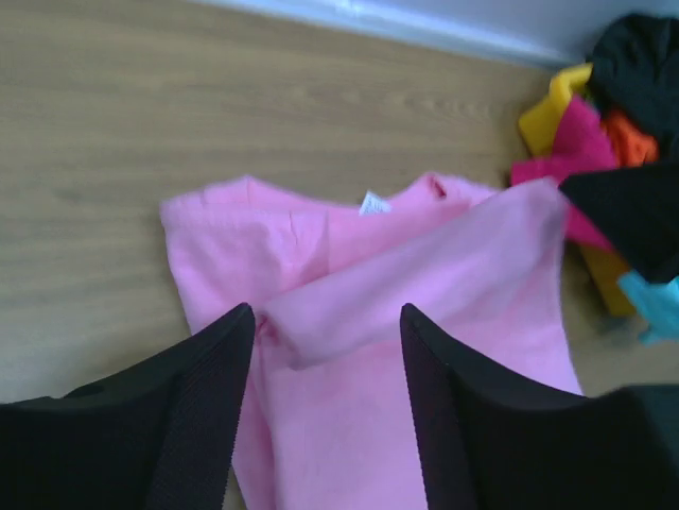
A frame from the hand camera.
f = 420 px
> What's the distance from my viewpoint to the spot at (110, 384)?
7.8cm
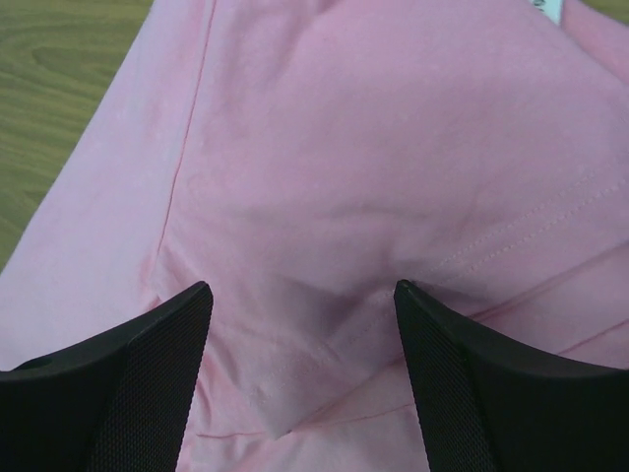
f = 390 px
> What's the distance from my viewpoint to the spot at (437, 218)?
14.2cm
